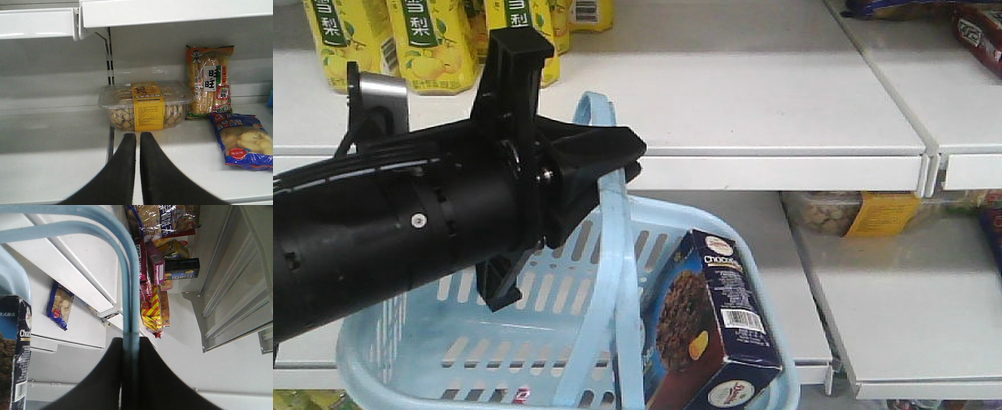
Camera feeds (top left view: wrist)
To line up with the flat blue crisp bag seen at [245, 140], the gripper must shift right.
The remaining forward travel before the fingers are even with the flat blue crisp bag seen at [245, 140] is 265 mm.
